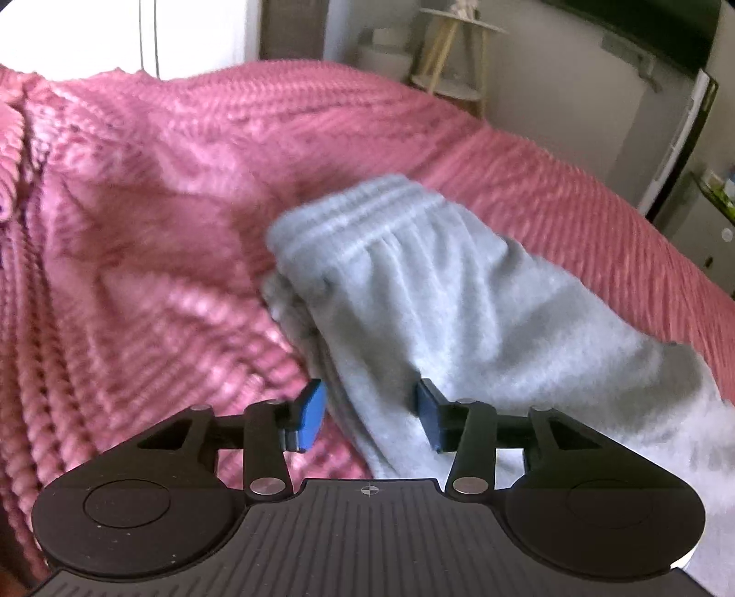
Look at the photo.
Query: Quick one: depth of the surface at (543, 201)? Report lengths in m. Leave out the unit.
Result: 0.373
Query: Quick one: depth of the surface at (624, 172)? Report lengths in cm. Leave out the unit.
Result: 132.9
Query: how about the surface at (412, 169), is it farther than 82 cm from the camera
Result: no
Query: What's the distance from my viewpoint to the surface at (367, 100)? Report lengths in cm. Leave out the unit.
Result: 49.4
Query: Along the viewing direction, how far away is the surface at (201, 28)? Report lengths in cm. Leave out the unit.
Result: 88.7
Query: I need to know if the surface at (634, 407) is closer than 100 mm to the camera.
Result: no
